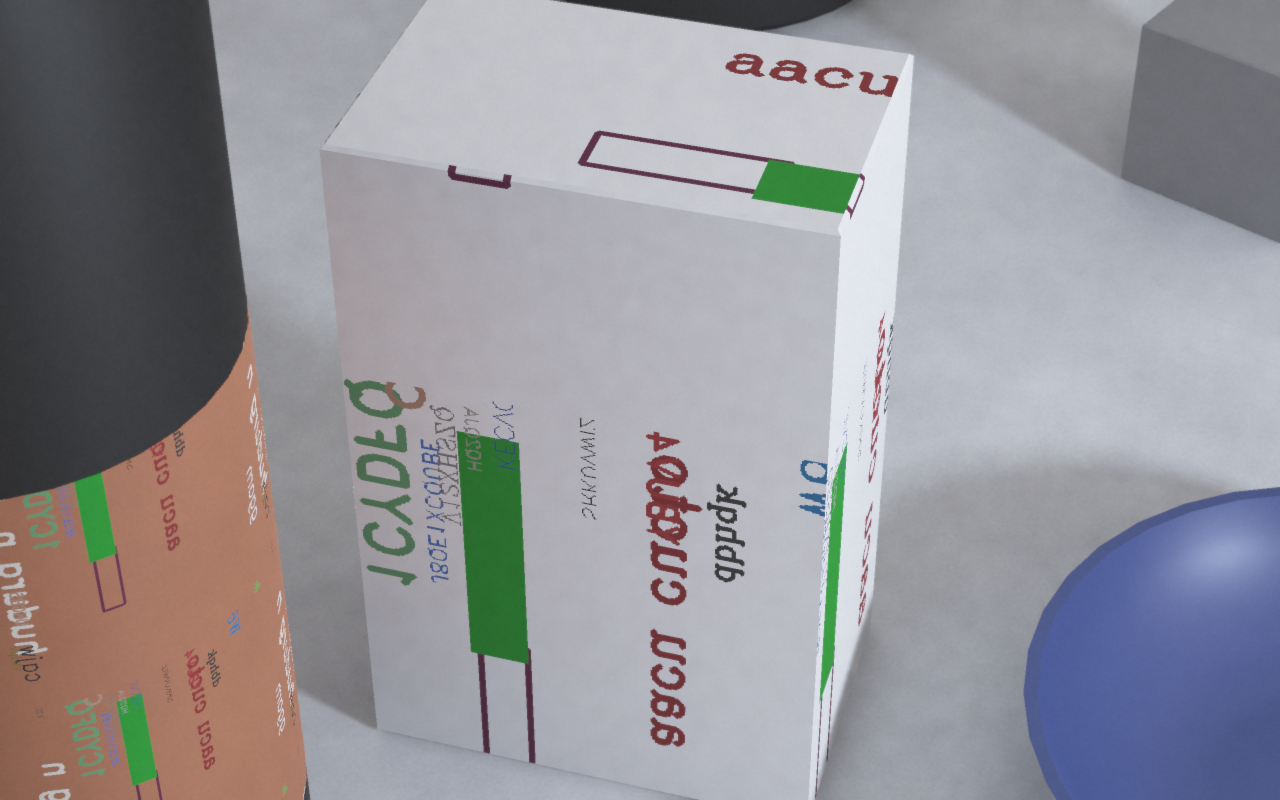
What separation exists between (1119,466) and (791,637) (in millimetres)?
159

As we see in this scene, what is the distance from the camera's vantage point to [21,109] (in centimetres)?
35.9

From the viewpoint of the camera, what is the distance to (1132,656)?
56.8 centimetres

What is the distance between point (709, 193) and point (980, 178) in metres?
0.298

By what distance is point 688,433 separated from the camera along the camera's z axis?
1.602 ft

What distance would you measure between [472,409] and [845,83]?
0.097 metres

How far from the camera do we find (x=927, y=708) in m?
0.576

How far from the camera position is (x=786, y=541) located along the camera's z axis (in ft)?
1.635

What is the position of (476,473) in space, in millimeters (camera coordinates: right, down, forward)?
(-33, 15, 511)

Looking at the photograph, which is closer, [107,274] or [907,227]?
[107,274]

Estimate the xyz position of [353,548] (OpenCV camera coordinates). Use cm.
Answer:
(-7.0, 3.6, 61.8)

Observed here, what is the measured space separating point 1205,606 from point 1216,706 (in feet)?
0.079

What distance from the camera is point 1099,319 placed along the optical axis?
68.9 centimetres

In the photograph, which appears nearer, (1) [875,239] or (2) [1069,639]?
(1) [875,239]

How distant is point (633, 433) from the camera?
1.616ft

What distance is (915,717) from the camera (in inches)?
22.57

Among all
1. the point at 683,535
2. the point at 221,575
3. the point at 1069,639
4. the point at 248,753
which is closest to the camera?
the point at 221,575
